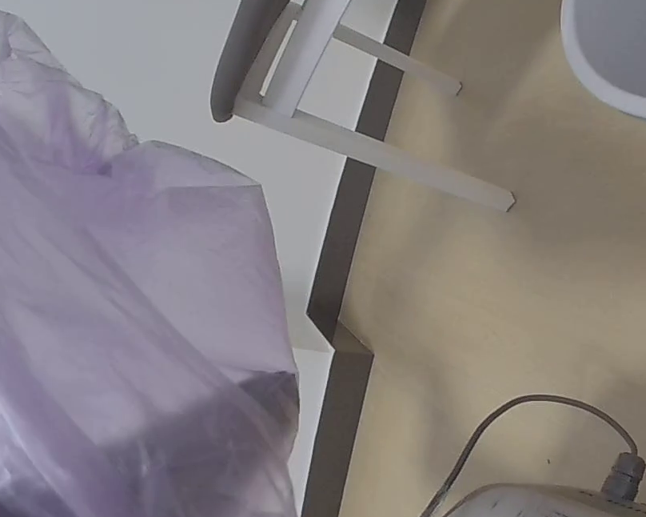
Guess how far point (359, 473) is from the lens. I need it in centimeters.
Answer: 92.2 centimeters
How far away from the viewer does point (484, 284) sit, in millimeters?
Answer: 616 millimeters
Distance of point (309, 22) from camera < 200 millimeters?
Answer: no
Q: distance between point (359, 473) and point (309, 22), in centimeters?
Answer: 89.8 centimeters
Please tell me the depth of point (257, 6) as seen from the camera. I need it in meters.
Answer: 0.361 meters
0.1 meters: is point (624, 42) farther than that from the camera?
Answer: yes
